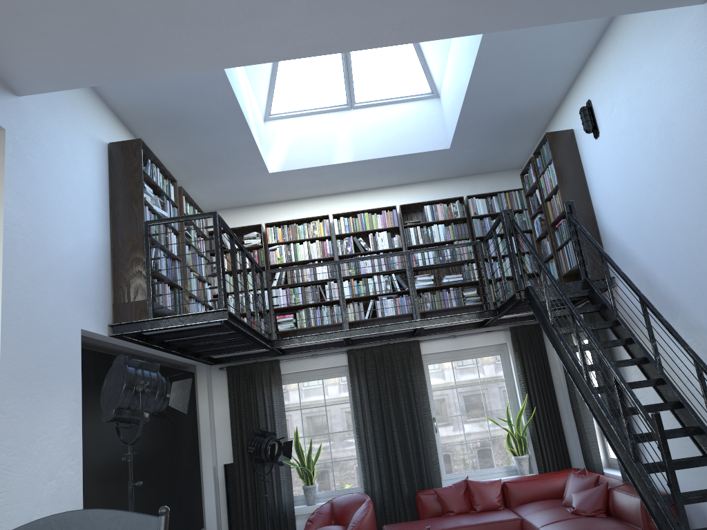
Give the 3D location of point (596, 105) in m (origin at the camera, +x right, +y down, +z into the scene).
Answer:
(2.31, -1.28, 5.80)

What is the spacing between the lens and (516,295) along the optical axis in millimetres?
5984

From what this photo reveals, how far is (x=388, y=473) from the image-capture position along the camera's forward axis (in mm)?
7391

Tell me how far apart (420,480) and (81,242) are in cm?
488

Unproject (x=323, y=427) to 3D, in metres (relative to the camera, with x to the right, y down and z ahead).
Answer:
(-0.38, 2.38, 7.78)

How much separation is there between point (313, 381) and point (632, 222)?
4382mm

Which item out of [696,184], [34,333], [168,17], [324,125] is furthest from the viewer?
[324,125]

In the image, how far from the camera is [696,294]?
179 inches

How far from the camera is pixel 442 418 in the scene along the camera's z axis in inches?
305

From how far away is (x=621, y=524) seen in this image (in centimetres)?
532

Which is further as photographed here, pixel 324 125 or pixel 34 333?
pixel 324 125

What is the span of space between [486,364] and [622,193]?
10.6 feet

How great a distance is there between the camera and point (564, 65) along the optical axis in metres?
5.91

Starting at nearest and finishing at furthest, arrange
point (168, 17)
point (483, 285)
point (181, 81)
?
point (168, 17) → point (181, 81) → point (483, 285)

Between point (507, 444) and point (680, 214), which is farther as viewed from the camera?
point (507, 444)

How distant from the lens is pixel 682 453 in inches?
200

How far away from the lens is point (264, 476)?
6.86 metres

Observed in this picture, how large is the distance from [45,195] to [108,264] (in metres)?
1.03

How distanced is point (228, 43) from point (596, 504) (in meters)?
5.21

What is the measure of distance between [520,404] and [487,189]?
9.43ft

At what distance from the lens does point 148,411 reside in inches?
138

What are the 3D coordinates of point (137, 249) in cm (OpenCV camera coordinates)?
(-181, 8, 510)

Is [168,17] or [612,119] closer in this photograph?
[168,17]
